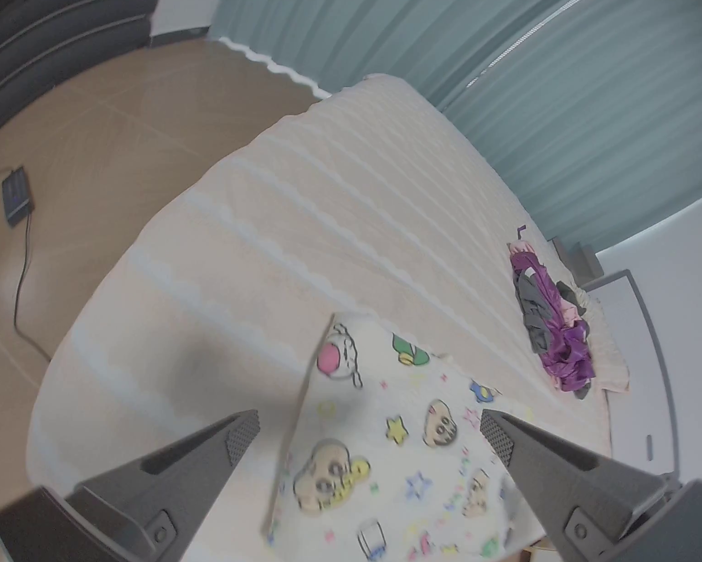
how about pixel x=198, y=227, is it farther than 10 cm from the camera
Yes.
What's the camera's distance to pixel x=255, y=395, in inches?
5.9 in.
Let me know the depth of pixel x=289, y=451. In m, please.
0.128 m.
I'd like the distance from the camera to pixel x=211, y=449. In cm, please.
5.9 cm.
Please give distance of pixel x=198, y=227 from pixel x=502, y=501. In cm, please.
39.7 cm.
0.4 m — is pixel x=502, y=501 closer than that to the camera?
Yes.
